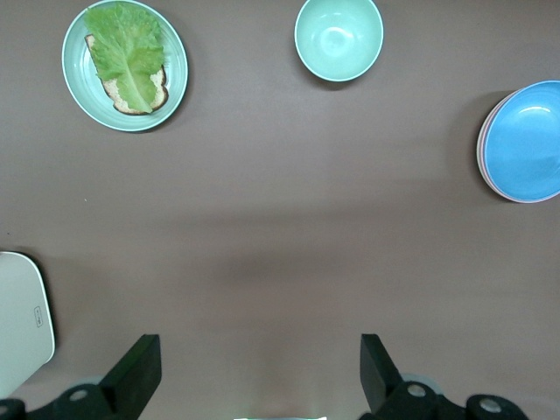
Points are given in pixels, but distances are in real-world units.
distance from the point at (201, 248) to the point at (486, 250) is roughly 53.3 centimetres
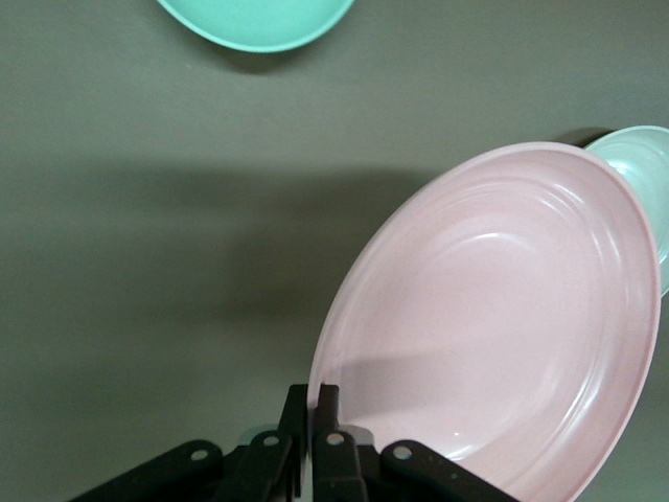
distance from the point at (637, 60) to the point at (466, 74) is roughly 16.1 centimetres
